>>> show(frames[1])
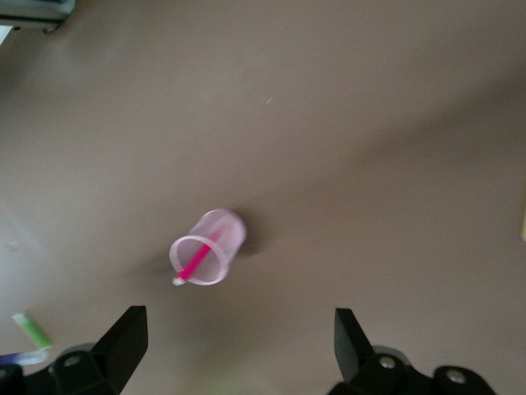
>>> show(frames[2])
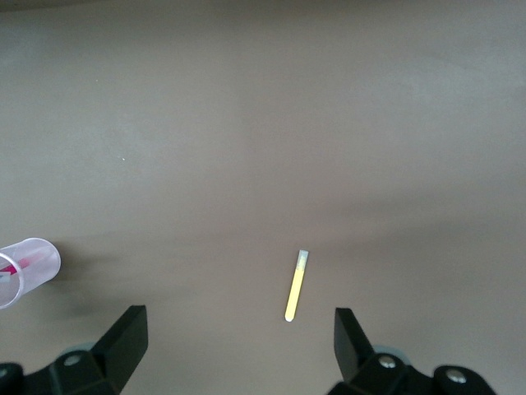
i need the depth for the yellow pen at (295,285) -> Approximately 57.4 cm.
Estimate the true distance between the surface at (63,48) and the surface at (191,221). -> Approximately 35.7 cm.
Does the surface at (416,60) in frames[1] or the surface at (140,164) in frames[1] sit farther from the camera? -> The surface at (140,164) in frames[1].
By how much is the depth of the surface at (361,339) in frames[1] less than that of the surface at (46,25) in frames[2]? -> 39.9 cm.
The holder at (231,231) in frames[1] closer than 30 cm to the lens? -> No.
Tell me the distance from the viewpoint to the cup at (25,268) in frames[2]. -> Approximately 47.4 cm.
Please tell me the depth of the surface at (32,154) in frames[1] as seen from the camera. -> Approximately 61.9 cm.
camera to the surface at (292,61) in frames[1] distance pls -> Approximately 41.9 cm.
